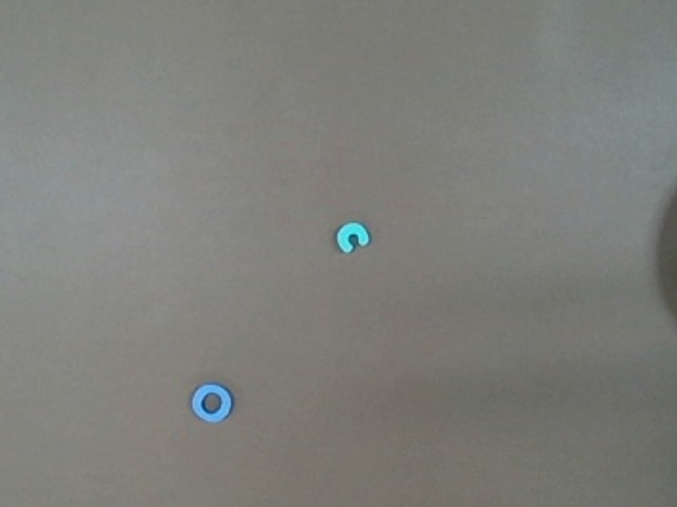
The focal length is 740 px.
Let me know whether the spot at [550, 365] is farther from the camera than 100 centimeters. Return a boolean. false
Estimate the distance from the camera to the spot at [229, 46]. 61.3 centimeters
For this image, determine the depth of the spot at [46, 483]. 61.2 centimeters
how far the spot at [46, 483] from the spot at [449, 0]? 53.1 centimeters
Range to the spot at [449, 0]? 62.5 centimeters
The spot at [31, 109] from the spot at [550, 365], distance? 48.7 centimeters
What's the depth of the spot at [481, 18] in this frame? 62.8 centimeters
